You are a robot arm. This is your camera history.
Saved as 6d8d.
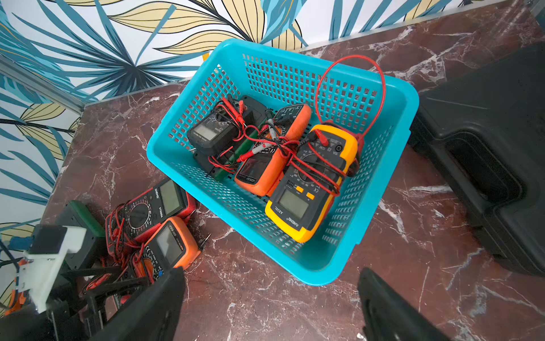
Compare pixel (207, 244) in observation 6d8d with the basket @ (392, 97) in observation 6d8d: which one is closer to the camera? basket @ (392, 97) in observation 6d8d
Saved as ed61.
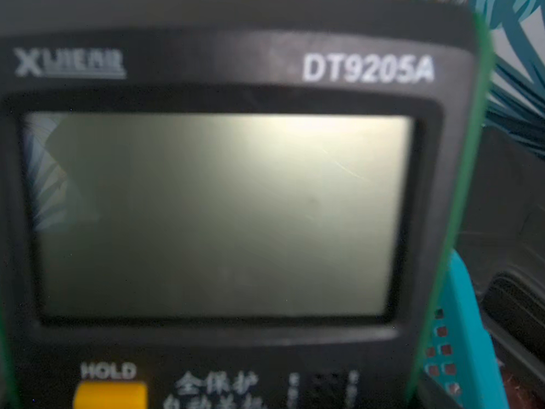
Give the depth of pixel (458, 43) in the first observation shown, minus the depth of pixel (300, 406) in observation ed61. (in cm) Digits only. 28.1
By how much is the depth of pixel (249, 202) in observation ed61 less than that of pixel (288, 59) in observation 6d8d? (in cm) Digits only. 25.5
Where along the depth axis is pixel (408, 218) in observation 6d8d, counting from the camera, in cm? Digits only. 28.8
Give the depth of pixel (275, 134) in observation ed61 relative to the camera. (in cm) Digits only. 5.8
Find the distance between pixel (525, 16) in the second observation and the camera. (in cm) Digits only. 49.0
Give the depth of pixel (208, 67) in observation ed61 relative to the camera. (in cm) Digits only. 5.1
